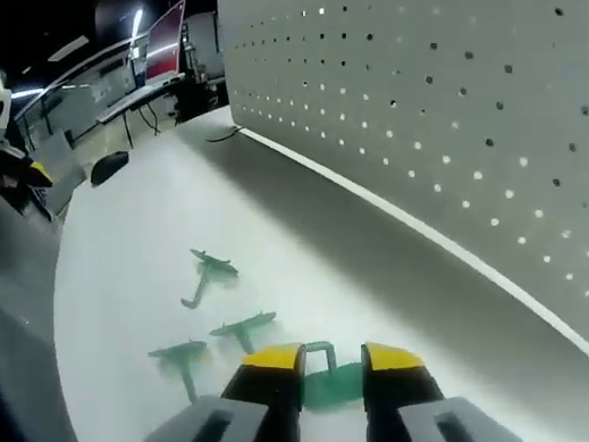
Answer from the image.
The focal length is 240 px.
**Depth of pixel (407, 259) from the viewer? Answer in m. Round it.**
Roughly 0.17 metres.

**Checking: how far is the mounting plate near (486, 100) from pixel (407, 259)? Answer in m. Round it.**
Roughly 0.13 metres.

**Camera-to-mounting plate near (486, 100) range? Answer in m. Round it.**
Roughly 0.10 metres.

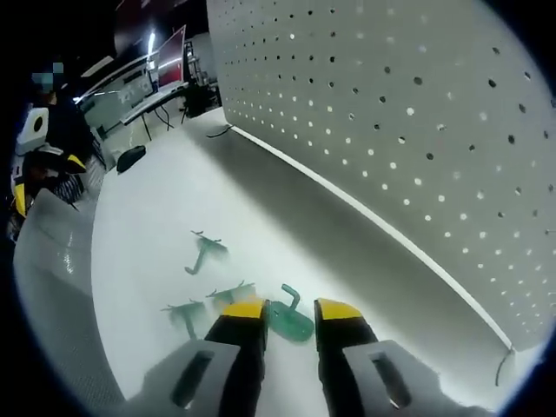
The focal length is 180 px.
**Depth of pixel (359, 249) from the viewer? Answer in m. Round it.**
Roughly 0.17 metres.

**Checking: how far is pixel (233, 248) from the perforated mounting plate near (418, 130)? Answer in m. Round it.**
Roughly 0.20 metres.

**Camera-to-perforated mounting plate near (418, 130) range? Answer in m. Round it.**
Roughly 0.10 metres.

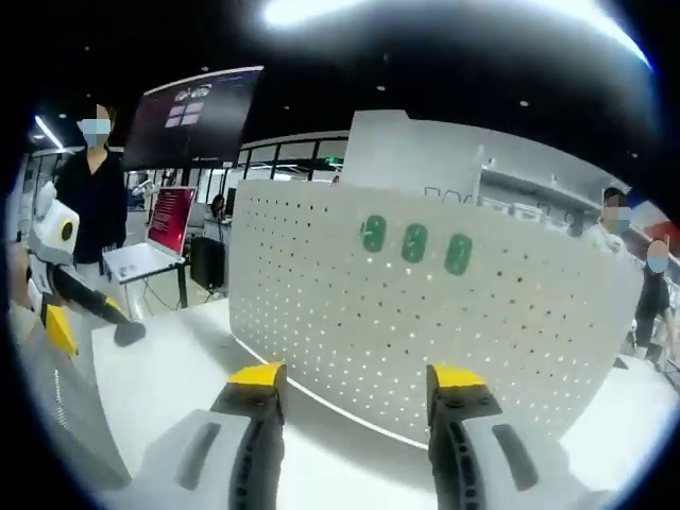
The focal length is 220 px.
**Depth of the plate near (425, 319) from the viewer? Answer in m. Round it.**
Roughly 0.25 metres.

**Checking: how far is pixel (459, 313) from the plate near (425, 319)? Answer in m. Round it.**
Roughly 0.04 metres.

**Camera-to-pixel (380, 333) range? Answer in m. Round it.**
Roughly 0.28 metres.

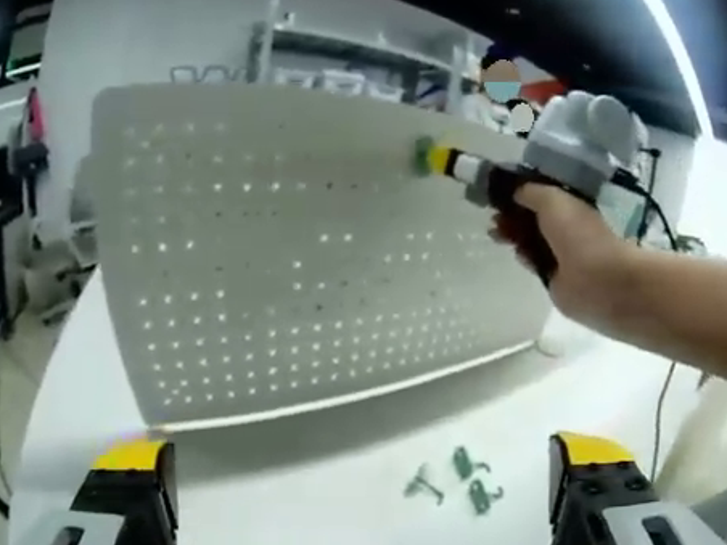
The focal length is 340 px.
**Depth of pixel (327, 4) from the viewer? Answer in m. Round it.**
Roughly 2.27 metres.

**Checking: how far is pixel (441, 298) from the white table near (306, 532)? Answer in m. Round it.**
Roughly 0.33 metres.

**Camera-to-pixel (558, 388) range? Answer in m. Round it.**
Roughly 0.50 metres.

